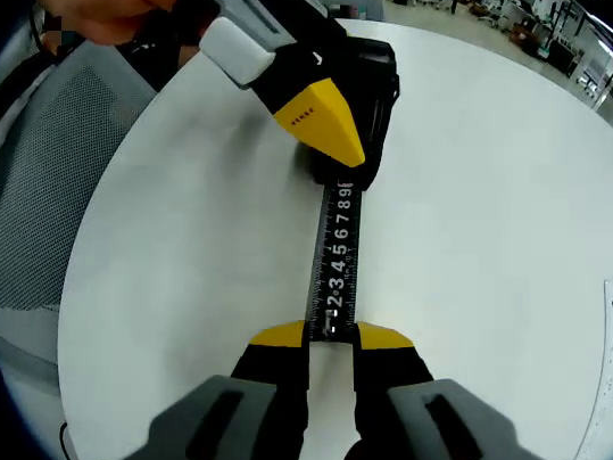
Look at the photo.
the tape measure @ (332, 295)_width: 1.0 inches.
